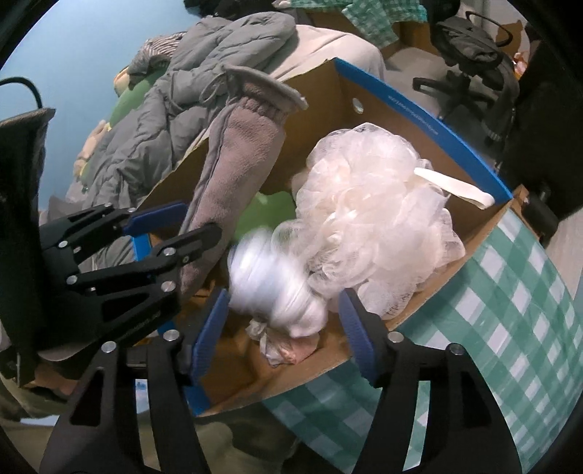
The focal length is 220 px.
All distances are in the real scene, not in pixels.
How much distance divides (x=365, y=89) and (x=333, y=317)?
0.242 metres

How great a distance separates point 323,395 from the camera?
0.665 feet

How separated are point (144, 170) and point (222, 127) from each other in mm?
665

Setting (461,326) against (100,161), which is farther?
(100,161)

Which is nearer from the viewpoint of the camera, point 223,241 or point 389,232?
point 389,232

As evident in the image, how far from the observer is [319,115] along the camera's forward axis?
239 mm

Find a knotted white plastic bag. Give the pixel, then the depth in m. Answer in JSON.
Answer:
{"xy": [273, 281], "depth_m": 0.166}

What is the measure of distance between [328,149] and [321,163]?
12mm

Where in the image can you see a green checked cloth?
(510, 328)

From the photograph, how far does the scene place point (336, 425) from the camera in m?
0.185

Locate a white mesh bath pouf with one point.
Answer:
(372,219)

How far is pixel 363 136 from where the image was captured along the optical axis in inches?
5.45

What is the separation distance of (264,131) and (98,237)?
0.455 ft

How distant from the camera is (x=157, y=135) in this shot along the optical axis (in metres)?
0.635

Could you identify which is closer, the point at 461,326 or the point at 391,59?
the point at 461,326

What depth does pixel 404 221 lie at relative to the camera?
0.116 metres

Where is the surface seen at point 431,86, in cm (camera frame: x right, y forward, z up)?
(88.5, 88.2, 88.5)

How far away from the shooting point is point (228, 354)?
0.228 meters

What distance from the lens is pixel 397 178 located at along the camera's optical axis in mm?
122

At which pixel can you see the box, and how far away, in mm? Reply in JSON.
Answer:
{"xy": [419, 109], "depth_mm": 139}

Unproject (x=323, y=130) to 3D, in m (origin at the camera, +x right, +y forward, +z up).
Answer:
(0.052, 0.260, 0.133)
